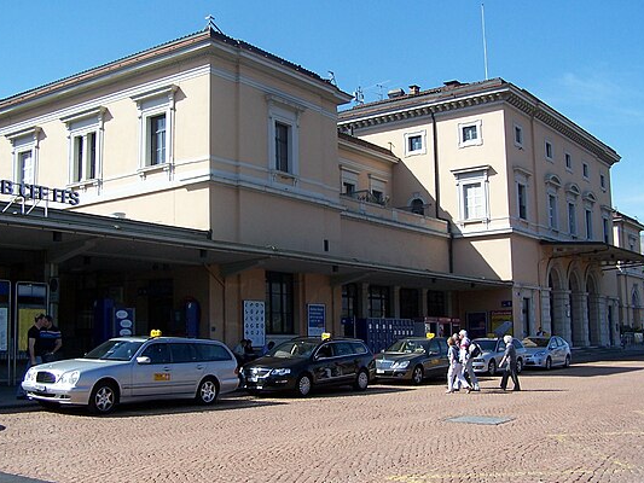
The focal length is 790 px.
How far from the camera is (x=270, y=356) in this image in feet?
72.1

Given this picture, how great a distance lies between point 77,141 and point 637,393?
23.8m

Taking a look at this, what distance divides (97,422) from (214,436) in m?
3.14

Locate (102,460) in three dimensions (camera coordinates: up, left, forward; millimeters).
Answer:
(-2892, 2899, 10464)

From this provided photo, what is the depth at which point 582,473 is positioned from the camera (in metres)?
9.75

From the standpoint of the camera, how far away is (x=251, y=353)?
26056 mm

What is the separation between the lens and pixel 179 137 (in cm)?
2949

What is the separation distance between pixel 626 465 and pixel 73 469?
712cm

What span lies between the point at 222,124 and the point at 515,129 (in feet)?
76.1

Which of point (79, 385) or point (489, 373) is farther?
point (489, 373)

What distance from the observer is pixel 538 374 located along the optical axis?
3080cm

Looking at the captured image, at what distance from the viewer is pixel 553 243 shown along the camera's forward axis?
4804cm

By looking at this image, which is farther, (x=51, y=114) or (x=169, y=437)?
(x=51, y=114)

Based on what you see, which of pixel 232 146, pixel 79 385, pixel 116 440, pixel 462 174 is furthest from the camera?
pixel 462 174

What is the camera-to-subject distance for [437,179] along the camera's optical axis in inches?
1876

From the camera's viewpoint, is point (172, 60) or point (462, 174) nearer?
point (172, 60)

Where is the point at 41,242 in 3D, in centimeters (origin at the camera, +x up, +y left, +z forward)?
(-2, 748, 2119)

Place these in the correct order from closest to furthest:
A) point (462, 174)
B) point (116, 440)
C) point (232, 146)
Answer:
point (116, 440)
point (232, 146)
point (462, 174)

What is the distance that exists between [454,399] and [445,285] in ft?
69.0

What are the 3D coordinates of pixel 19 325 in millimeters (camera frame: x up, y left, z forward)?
(-2162, 7775, 20436)

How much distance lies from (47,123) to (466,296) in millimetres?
24718

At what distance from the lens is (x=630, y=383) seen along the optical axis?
2534 cm

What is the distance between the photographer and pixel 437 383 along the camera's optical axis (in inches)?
1048
